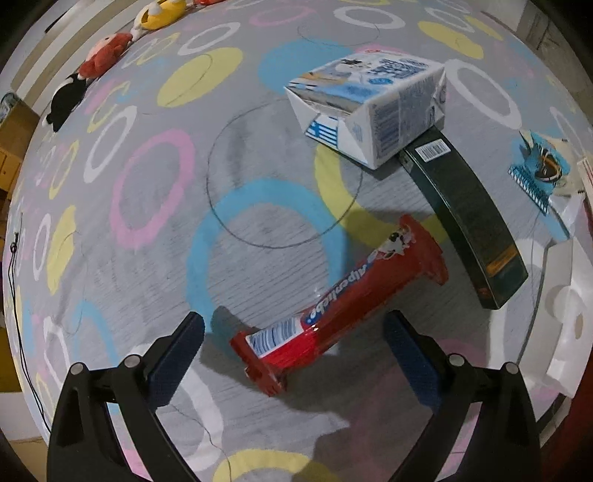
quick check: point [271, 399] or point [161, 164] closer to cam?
point [271, 399]
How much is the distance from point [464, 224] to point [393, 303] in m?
0.057 metres
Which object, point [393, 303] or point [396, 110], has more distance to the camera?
point [393, 303]
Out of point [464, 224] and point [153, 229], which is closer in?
point [464, 224]
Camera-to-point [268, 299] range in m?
0.117 metres
